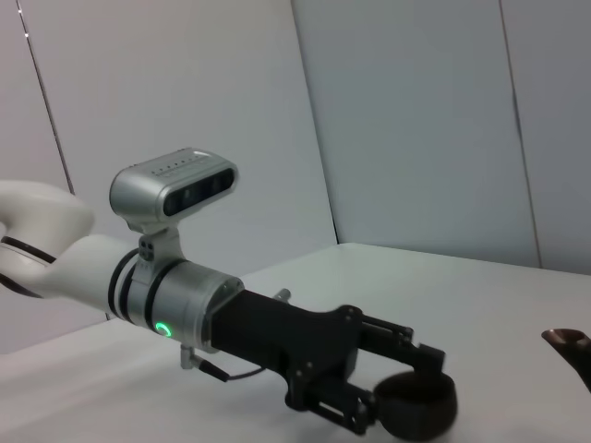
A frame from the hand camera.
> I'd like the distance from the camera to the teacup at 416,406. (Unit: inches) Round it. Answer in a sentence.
Along the camera's viewing axis, the teacup at 416,406 is 14 in out.
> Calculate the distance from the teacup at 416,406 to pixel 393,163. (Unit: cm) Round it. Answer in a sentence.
The direct distance between the teacup at 416,406 and pixel 393,163 works out to 53 cm.
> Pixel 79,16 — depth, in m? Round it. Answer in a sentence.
Pixel 79,16 has a depth from the camera of 0.76 m.
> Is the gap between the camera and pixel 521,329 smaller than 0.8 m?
Yes
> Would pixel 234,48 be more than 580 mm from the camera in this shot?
Yes
